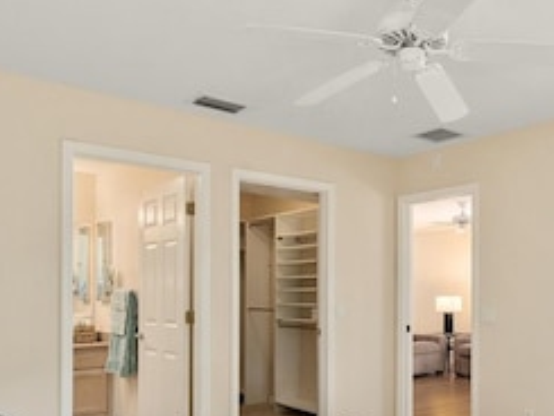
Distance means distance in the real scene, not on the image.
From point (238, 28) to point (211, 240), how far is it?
1.79 metres

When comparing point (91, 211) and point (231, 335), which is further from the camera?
point (91, 211)

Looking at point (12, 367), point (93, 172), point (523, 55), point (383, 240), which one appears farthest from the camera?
point (93, 172)

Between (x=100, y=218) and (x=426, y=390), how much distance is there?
4.39m

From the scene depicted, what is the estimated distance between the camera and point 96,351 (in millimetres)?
5849

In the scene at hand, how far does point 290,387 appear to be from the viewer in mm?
6456

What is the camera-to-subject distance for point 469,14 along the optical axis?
272cm

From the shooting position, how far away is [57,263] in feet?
12.6

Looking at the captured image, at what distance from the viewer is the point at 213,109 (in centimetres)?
435

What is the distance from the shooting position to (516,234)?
14.2ft

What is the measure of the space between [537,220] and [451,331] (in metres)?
5.99

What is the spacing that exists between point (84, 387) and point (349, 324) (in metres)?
2.55

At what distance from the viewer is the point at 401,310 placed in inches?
203

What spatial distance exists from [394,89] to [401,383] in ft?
8.69

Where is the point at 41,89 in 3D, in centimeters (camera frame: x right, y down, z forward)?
(-131, -65, 398)

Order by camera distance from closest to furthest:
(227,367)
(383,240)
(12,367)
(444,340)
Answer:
(12,367) → (227,367) → (383,240) → (444,340)

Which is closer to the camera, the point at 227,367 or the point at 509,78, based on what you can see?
the point at 509,78

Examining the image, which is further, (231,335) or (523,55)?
(231,335)

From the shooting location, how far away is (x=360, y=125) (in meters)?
4.52

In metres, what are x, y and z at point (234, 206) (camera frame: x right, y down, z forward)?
(-0.27, 0.01, 4.55)

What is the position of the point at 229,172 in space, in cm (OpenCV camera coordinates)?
(-30, -23, 457)

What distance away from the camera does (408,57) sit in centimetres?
248

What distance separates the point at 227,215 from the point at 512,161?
217cm
